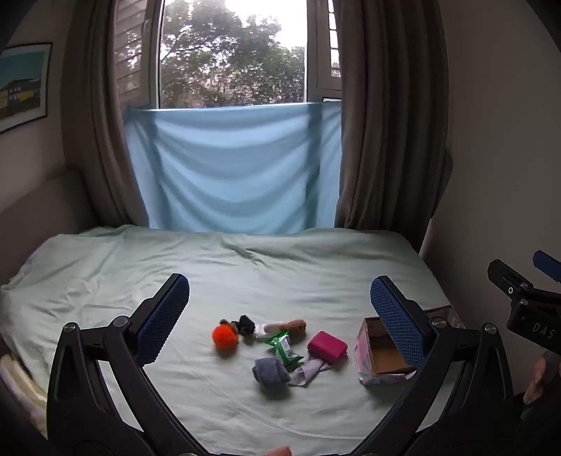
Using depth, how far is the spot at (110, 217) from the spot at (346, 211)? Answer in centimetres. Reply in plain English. Around 145.6 cm, point to point.
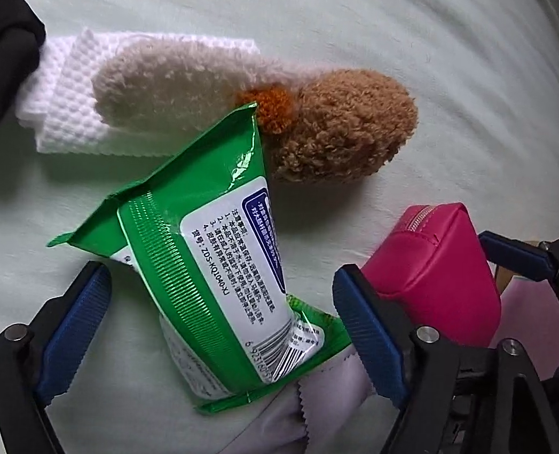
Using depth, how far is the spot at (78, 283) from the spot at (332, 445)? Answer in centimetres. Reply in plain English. Around 18.2 cm, point to point.
